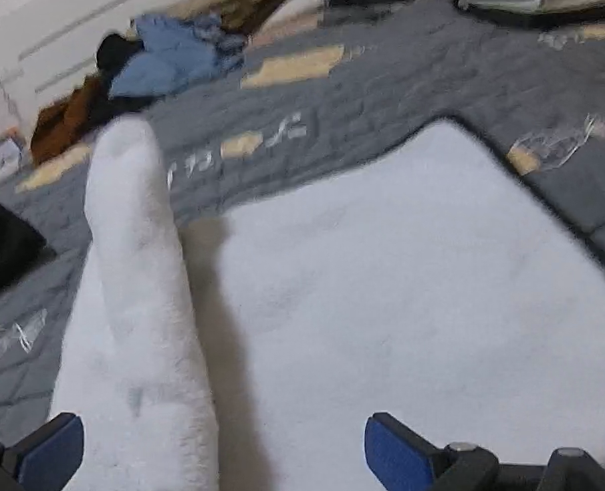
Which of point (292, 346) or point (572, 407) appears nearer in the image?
point (572, 407)

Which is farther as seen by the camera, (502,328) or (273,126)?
(273,126)

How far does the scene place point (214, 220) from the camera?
385mm

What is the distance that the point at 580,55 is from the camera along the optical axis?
20.82 inches

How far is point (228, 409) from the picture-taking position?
9.12 inches

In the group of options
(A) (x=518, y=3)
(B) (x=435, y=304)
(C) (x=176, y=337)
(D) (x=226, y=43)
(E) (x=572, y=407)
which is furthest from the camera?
(D) (x=226, y=43)

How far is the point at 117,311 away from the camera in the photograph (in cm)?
23.4

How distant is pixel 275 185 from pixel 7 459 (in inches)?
16.83

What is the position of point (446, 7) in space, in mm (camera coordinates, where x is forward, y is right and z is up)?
(978, 328, 525)

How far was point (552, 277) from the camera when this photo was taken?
23.1 centimetres

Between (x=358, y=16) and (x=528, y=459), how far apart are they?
1.169 meters

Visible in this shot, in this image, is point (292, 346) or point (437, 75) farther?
point (437, 75)

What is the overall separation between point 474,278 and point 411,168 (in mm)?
130

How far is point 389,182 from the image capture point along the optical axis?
35.8 centimetres

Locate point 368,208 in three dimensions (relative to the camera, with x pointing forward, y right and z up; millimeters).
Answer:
(339, 45, 26)

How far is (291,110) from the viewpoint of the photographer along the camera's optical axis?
66.9 centimetres

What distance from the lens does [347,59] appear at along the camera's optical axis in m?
0.815

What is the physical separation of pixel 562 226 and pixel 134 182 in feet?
0.834

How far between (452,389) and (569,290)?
80 mm

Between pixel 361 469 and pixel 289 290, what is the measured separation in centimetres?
12.9

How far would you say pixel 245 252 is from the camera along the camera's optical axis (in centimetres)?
33.7

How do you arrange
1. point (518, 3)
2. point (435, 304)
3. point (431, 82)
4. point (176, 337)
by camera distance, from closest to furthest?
point (176, 337), point (435, 304), point (431, 82), point (518, 3)

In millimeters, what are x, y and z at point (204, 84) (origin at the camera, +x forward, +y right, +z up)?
(1066, -208, 365)
